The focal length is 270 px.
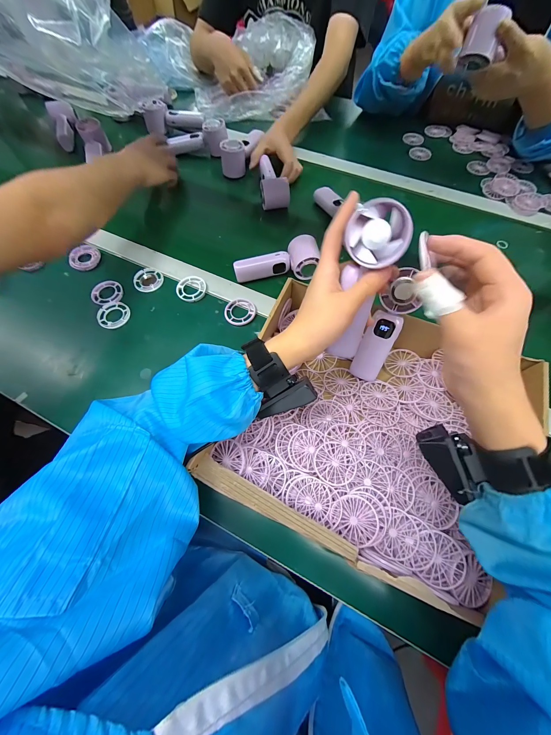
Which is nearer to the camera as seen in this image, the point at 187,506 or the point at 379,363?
the point at 187,506

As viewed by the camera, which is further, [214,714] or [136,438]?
[136,438]

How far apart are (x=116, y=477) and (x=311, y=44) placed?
1.06 m

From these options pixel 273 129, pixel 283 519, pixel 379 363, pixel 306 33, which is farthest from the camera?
pixel 306 33

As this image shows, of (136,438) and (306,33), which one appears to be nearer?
(136,438)

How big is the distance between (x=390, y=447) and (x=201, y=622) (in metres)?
0.26

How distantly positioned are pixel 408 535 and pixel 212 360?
0.28 m

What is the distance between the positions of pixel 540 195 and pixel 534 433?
0.68 meters

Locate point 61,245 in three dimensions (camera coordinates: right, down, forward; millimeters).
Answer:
(-297, -169, 370)

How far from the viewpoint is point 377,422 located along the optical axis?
360 mm

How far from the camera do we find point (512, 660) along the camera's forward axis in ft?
0.62

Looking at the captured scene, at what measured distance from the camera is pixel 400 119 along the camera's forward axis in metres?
0.74

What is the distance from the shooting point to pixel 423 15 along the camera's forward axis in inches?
23.62

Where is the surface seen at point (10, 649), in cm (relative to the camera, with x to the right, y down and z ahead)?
(-12.6, 13.4, 12.7)

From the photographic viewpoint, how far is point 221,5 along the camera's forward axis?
80.0 cm

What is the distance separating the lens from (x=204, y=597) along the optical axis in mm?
224

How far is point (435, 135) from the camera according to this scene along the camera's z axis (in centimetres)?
69.9

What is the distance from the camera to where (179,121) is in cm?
72.6

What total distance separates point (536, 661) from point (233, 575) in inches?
9.17

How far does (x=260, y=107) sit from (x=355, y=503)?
38.74 inches

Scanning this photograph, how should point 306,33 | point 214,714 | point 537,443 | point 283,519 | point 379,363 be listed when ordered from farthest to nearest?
point 306,33 → point 379,363 → point 283,519 → point 537,443 → point 214,714

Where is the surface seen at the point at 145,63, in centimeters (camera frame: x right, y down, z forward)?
(-37.4, -87.1, 76.5)

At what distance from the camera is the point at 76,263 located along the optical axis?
521 millimetres
